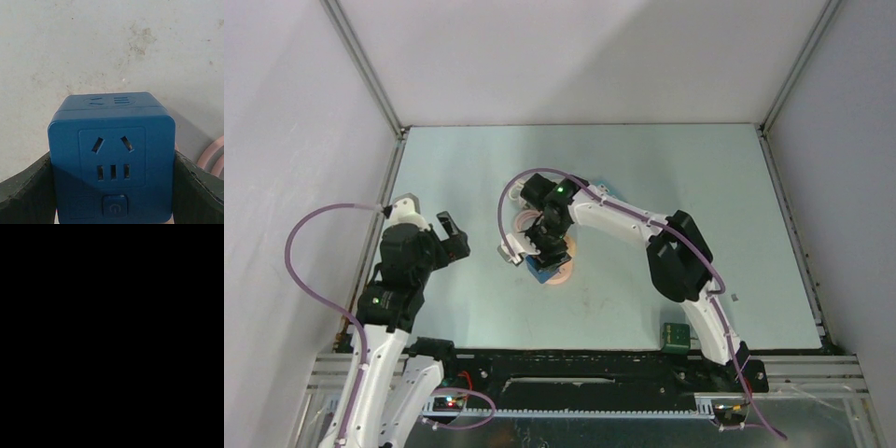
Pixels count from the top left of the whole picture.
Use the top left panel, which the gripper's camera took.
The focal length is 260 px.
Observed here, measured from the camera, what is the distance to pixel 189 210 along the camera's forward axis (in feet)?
0.33

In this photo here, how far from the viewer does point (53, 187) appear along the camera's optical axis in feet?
0.40

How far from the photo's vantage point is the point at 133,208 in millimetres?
126

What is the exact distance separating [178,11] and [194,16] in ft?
0.04

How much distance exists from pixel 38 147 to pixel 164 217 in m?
0.12

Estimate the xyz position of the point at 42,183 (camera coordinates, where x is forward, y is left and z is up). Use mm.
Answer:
(108, 29, -30)

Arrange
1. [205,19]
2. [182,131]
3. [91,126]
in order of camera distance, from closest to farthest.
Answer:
1. [91,126]
2. [205,19]
3. [182,131]

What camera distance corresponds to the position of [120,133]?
0.379ft

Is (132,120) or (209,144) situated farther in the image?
(209,144)

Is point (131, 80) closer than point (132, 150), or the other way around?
point (132, 150)

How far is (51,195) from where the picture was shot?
4.77 inches

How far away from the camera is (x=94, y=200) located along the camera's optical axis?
124mm

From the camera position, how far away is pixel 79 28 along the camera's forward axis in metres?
0.19

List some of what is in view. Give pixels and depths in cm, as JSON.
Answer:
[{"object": "blue cube adapter", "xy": [110, 118], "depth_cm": 11.4}]

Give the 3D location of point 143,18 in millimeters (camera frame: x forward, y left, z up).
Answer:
(187, -22, 67)

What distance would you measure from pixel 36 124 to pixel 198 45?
13.9 cm

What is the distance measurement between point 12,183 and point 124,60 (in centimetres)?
12.7

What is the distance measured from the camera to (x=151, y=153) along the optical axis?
119mm
